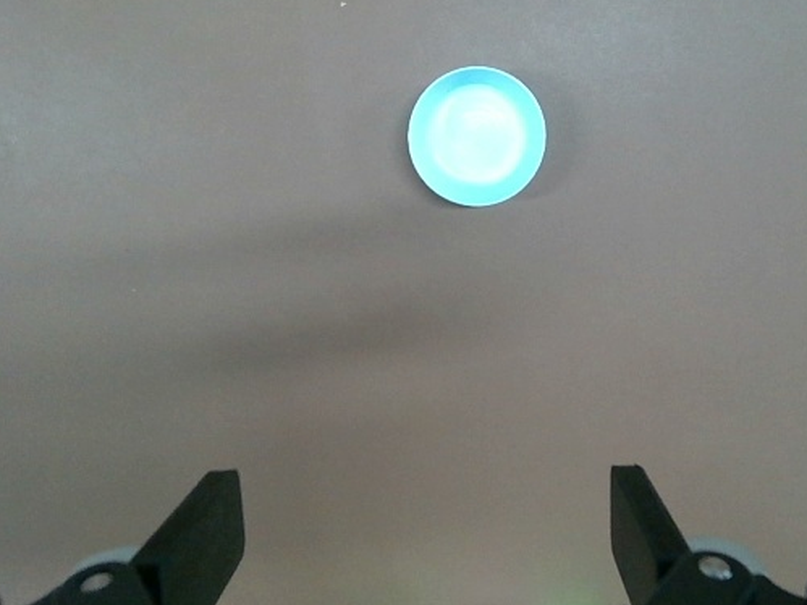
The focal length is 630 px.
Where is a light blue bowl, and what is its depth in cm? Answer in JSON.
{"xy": [476, 135], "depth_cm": 58.3}
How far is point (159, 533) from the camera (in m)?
0.120
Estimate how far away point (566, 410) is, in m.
0.639
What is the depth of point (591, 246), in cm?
60.8
